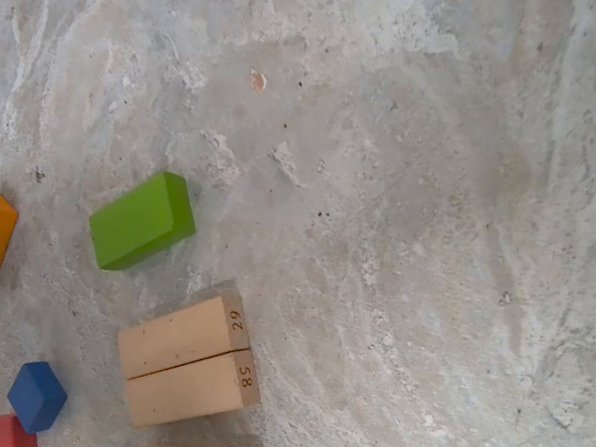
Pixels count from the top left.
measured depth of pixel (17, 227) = 34 centimeters
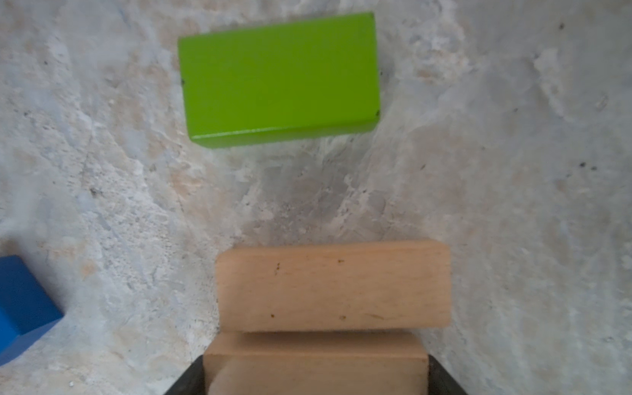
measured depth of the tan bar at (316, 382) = 8 centimeters
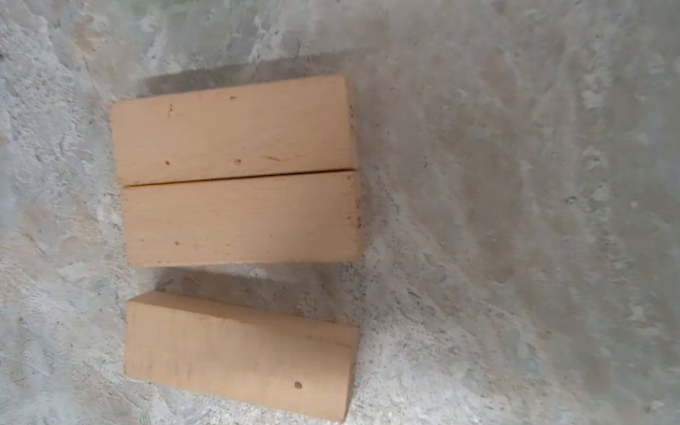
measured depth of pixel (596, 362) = 13 centimeters
